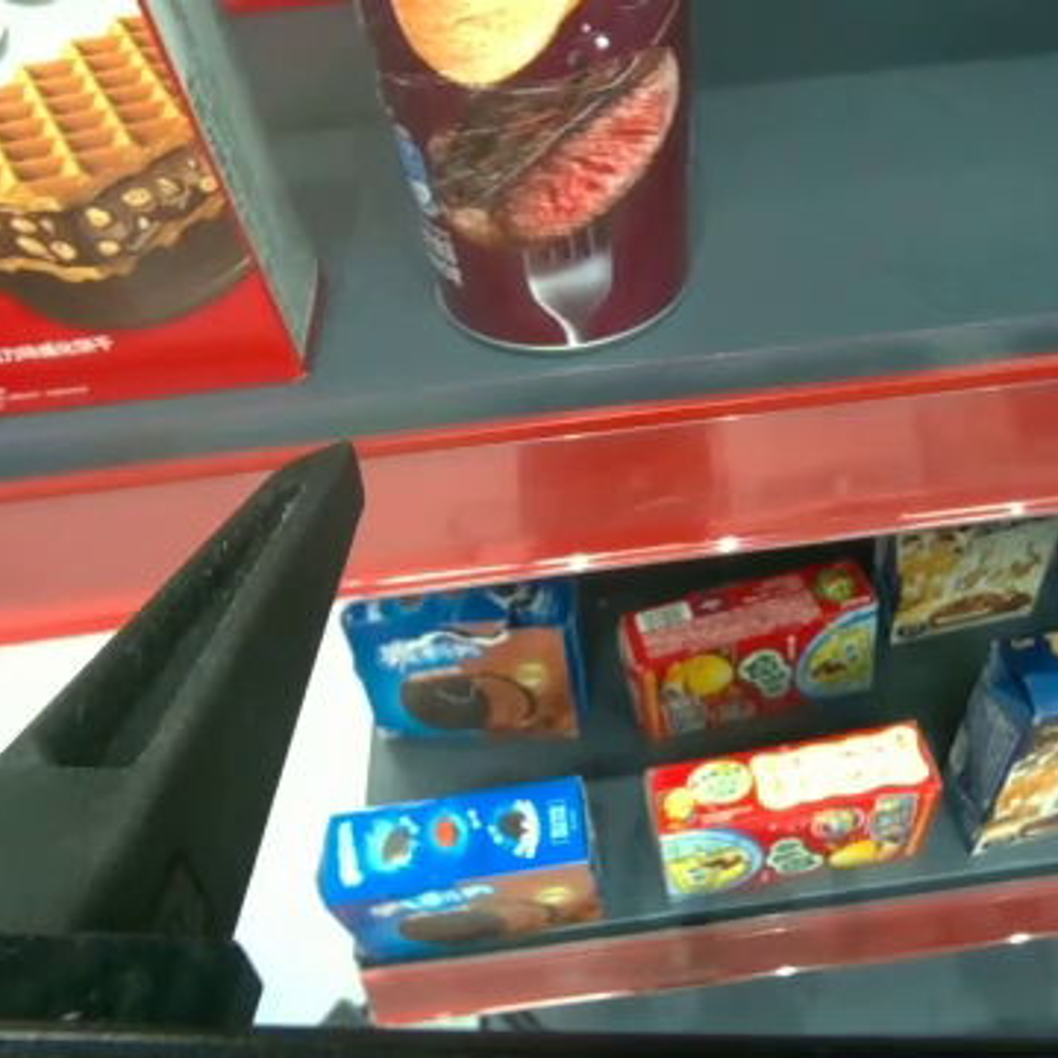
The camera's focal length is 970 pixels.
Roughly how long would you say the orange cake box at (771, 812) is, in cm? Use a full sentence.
The longest measurement of the orange cake box at (771, 812) is around 13.2 cm.
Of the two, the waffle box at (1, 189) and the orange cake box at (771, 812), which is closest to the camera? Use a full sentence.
When the waffle box at (1, 189) and the orange cake box at (771, 812) are compared by distance to the camera, the closer is the waffle box.
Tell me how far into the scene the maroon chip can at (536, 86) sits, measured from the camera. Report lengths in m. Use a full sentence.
Along the camera's viewing axis, the maroon chip can at (536, 86) is 0.170 m out.
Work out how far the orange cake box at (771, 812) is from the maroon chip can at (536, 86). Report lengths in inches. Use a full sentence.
In the real scene, the orange cake box at (771, 812) and the maroon chip can at (536, 86) are separated by 13.7 in, point to point.
